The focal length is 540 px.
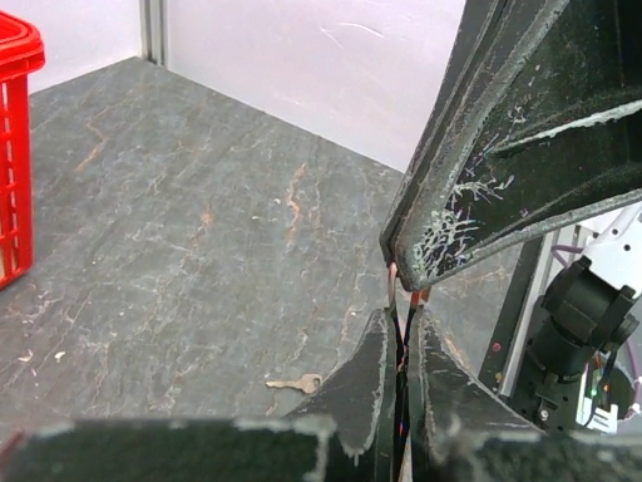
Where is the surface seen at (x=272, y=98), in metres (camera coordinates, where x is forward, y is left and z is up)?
(0.936, 0.075, 0.237)

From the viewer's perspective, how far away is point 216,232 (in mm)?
667

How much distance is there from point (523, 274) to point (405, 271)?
2.048 feet

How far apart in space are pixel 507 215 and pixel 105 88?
0.852 meters

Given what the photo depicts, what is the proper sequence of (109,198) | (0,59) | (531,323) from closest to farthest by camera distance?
(0,59), (531,323), (109,198)

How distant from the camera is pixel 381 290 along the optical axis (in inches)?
24.96

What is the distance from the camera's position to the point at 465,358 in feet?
1.881

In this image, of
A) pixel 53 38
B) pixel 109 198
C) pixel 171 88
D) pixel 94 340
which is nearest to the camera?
pixel 94 340

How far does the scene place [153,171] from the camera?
0.737 metres

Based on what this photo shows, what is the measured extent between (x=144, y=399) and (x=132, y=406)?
11mm

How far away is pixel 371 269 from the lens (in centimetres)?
65.9

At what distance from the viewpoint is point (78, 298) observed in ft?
1.861

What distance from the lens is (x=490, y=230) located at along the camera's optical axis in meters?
0.128

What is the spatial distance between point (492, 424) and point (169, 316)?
1.726 ft

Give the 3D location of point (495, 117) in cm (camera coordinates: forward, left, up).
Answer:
(11.9, -4.0, 2.8)

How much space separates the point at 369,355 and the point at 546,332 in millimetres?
495

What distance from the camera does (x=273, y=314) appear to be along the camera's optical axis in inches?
23.02

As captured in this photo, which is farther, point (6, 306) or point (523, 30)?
point (6, 306)

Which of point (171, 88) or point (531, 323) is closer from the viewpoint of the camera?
point (531, 323)

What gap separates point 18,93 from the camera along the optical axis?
17.90 inches

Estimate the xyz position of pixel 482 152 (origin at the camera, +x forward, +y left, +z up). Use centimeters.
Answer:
(12.0, -3.7, 2.0)

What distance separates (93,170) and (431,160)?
0.667 meters

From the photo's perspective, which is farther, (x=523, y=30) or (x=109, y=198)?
(x=109, y=198)
